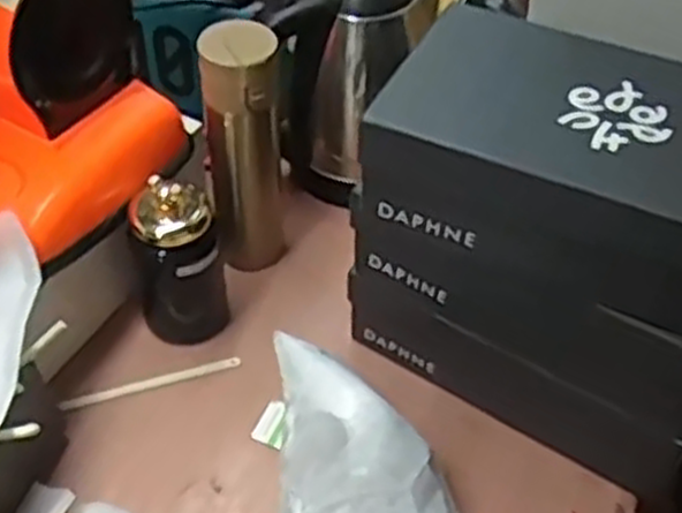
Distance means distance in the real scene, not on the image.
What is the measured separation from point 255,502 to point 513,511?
0.207 m

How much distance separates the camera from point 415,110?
600 millimetres

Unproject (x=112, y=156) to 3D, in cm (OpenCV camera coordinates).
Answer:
(-18.8, -8.2, 76.5)

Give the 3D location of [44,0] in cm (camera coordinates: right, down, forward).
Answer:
(-21.4, -18.4, 67.6)

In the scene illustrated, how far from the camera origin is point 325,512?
628mm

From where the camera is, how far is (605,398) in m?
0.683

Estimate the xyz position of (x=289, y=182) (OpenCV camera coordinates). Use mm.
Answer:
(-54, -76, 971)

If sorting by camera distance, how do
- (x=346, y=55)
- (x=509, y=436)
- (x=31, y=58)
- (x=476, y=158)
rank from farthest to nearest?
(x=346, y=55), (x=509, y=436), (x=31, y=58), (x=476, y=158)

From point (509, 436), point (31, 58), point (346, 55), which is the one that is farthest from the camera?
point (346, 55)

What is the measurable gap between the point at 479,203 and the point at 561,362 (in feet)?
0.503

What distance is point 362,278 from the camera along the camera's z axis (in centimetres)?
76.9

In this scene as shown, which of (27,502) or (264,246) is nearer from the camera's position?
(27,502)

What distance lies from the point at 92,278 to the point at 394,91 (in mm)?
354

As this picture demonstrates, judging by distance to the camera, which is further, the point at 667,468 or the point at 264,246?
the point at 264,246

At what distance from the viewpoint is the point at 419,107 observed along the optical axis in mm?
600

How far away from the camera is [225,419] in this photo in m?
0.792

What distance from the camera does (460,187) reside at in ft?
2.012

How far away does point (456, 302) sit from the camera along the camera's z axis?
2.357ft

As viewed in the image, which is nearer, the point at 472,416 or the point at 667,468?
the point at 667,468

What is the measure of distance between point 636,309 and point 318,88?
0.402 meters

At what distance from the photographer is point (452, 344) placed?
755 millimetres

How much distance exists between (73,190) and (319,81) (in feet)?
0.876

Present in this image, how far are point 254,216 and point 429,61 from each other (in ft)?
0.988
